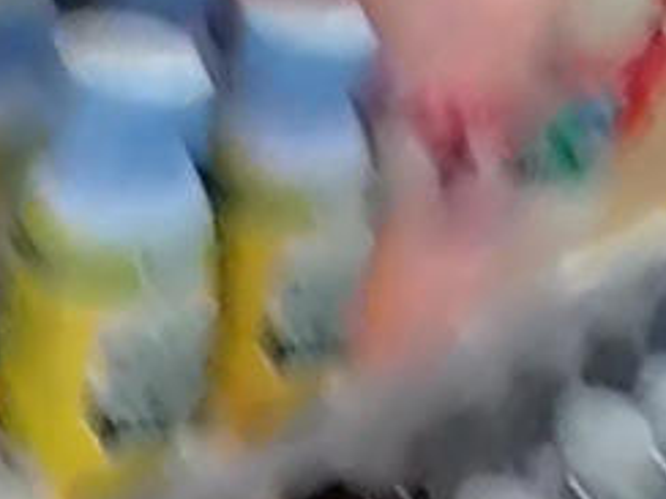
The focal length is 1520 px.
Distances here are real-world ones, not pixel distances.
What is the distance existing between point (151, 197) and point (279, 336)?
0.07m

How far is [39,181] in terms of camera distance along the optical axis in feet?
1.26

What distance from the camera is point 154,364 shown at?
1.321 feet

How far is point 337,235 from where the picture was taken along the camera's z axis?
44.5cm

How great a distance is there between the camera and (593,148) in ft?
1.78

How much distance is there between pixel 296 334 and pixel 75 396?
0.08 meters

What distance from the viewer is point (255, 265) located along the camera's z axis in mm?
434

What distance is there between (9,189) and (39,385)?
53 millimetres

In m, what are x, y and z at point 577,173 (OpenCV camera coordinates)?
(0.086, -0.027, 0.544)

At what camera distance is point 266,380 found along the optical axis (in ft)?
1.48

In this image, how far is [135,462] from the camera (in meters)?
0.41

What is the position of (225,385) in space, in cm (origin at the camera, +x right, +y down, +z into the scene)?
(-3.2, 4.0, 44.9)

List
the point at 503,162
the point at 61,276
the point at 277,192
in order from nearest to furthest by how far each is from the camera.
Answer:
the point at 61,276 < the point at 277,192 < the point at 503,162

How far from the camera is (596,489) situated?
0.70m

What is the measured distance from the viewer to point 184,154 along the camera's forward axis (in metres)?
0.40

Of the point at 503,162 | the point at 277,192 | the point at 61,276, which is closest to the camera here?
the point at 61,276

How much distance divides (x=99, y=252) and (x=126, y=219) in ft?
0.05

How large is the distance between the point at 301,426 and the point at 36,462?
98mm

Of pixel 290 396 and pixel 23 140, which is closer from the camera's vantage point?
pixel 23 140

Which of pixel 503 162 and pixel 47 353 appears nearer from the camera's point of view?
pixel 47 353

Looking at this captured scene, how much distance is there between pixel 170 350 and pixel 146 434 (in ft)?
0.08

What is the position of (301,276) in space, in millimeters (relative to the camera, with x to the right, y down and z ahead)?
(-9, 8, 440)

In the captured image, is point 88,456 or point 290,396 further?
point 290,396
